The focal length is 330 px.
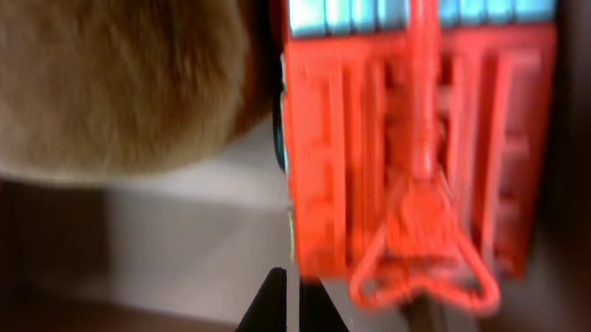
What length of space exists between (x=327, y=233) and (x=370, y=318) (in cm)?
9.7

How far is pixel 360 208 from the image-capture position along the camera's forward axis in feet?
0.222

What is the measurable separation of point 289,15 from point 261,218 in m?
0.096

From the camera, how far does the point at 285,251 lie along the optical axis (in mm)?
143

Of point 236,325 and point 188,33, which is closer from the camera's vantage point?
point 188,33

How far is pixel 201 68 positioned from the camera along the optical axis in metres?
0.066

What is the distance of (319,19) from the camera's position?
0.192 ft

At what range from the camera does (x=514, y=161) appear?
6.3 centimetres

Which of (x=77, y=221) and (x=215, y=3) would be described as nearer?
(x=215, y=3)

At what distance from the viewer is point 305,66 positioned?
0.060 m

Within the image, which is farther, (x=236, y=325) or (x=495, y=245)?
(x=236, y=325)

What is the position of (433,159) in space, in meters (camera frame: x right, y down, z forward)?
(0.026, -0.001, 0.061)

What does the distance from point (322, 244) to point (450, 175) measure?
30 mm

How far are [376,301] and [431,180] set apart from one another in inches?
1.20

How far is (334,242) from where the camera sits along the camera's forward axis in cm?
7.0

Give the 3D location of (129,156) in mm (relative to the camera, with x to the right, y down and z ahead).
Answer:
(-36, -2, 69)

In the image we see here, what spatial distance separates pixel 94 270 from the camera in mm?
152

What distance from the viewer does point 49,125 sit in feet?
0.199

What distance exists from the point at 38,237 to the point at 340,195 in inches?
6.14

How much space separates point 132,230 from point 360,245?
0.379 ft

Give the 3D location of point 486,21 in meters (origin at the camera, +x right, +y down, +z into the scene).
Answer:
(0.034, -0.026, 0.057)
